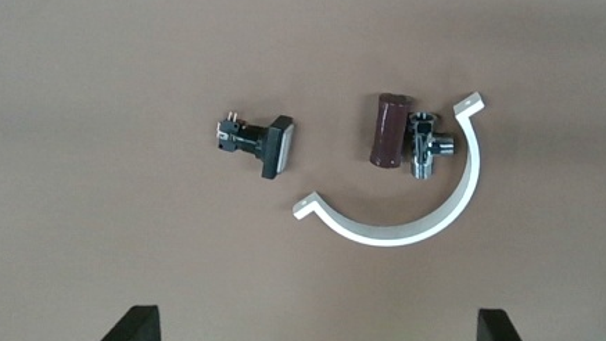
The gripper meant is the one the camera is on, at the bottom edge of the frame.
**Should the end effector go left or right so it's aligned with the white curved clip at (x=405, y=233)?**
right

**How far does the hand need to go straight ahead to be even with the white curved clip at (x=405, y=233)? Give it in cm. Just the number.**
34.0

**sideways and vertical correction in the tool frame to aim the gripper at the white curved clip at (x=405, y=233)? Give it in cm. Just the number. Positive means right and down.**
[6.0, 6.1]

